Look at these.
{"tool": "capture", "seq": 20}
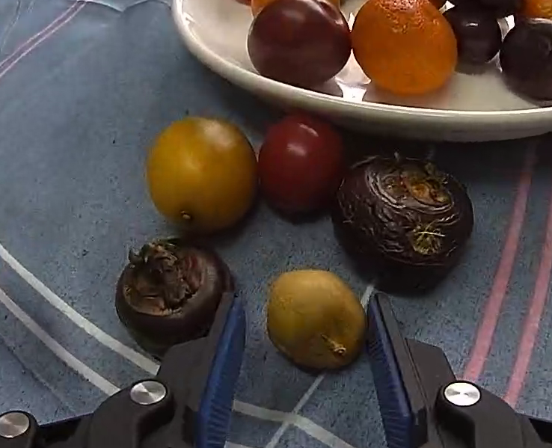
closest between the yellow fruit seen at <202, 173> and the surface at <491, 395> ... The surface at <491, 395>.
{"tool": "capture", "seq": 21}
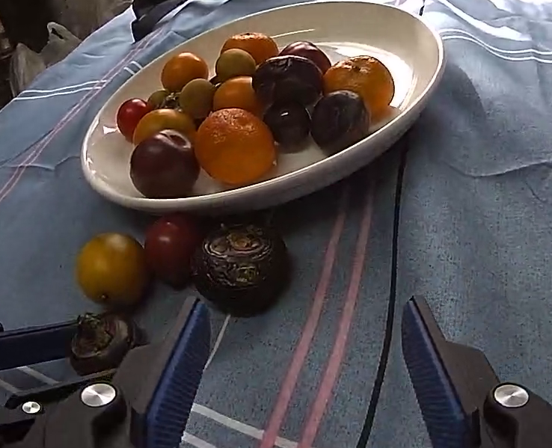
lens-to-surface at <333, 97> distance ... 0.243 m.
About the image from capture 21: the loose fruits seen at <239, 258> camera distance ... 0.195 m.
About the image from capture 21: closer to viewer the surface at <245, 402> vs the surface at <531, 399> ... The surface at <531, 399>.
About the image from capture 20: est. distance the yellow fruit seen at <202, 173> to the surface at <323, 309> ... 0.056 m.
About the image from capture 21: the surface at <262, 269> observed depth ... 0.193 m.
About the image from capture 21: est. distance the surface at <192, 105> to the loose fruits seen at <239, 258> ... 0.142 m.
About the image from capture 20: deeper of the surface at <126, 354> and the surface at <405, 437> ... The surface at <126, 354>.
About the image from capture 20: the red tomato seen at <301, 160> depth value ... 0.142 m.
